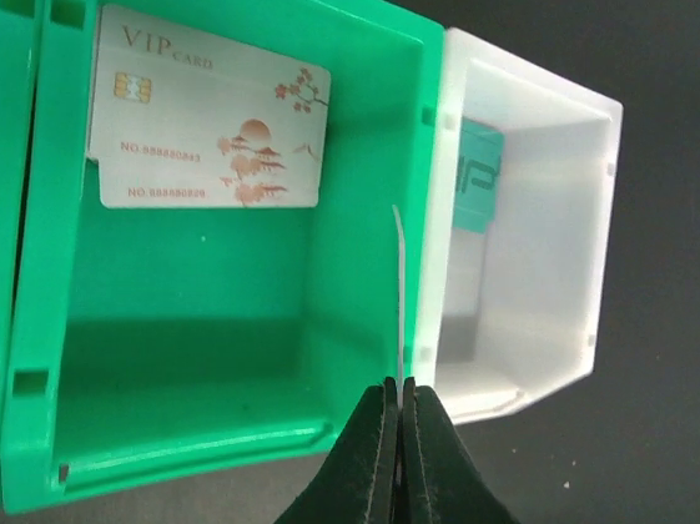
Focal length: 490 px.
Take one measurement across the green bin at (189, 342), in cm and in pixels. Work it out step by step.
Actual size: about 11.7 cm
Edges: (27, 215), (419, 253)
Size in pixels = sqrt((419 - 27)^2 + (253 - 215)^2) = 394 px
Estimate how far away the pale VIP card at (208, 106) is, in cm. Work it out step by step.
Actual size: about 6.6 cm
Edges: (199, 206), (216, 36)
Size in pixels = sqrt((216 - 199)^2 + (206 - 36)^2) = 171 px
Distance = focal length * actual size / size in pixels = 490 * 6.6 / 171 = 18.9 cm
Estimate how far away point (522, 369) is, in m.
0.28
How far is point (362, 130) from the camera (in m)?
0.20
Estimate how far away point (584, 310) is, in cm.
25.2
